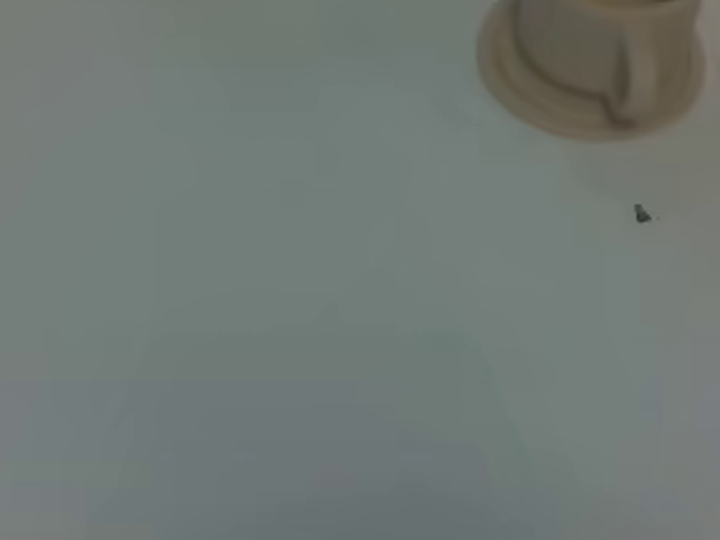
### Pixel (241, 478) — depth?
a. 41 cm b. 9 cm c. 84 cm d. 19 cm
a.

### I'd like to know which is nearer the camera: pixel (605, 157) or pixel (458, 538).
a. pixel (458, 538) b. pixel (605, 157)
a.

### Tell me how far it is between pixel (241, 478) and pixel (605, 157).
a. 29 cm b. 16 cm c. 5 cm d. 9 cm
b.

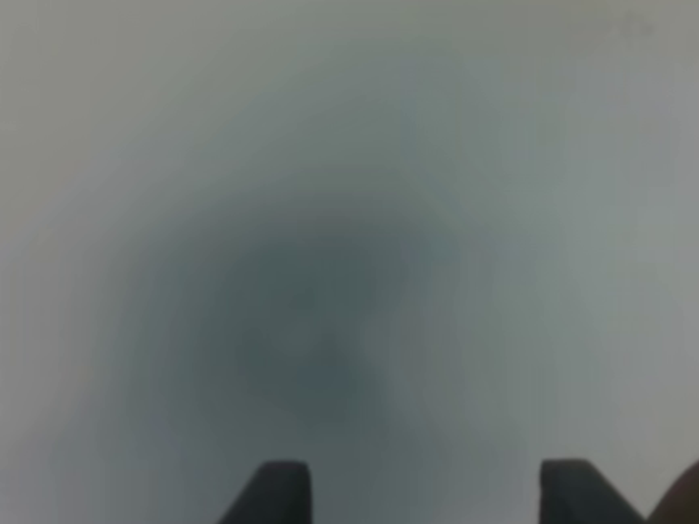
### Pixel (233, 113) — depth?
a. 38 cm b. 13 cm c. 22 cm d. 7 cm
a.

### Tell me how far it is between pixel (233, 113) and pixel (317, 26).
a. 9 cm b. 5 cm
b.

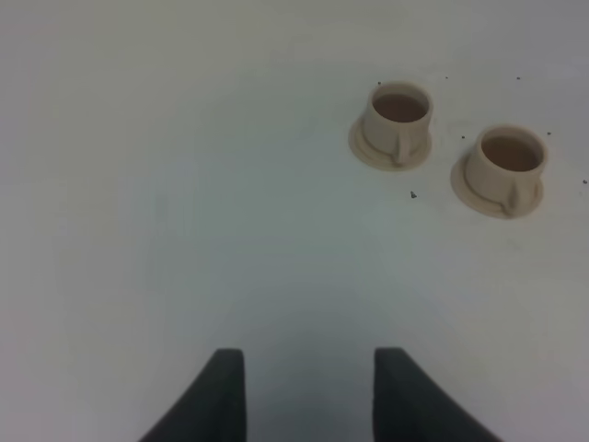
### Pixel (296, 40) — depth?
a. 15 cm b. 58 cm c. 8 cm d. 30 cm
b.

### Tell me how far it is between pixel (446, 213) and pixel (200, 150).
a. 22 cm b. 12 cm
a.

